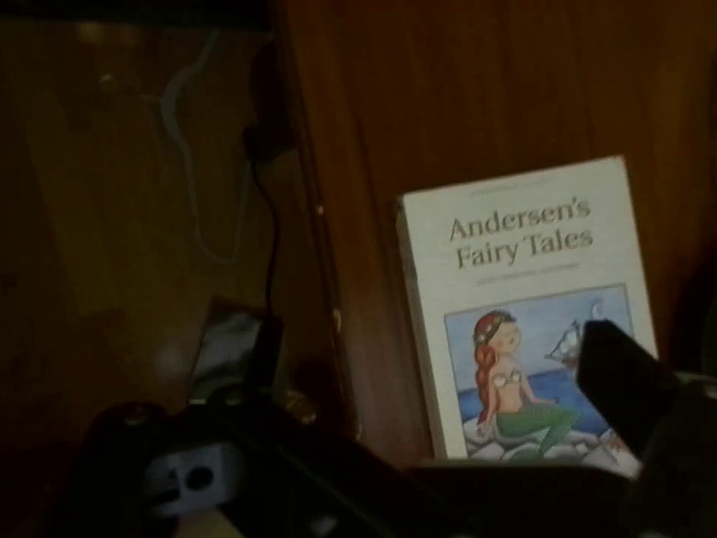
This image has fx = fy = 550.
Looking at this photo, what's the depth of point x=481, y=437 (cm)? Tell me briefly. In this image, the depth of point x=481, y=437 is roughly 32.3 centimeters.
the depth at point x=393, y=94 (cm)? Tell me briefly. Measured from the camera, point x=393, y=94 is 32.7 centimeters away.
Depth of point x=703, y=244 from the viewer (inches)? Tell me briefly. Measured from the camera, point x=703, y=244 is 15.1 inches away.
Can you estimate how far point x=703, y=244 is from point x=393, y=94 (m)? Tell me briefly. Taking depth into account, point x=393, y=94 and point x=703, y=244 are 0.236 meters apart.
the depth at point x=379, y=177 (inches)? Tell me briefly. The range from the camera to point x=379, y=177 is 12.9 inches.
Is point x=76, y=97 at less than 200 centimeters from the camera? yep
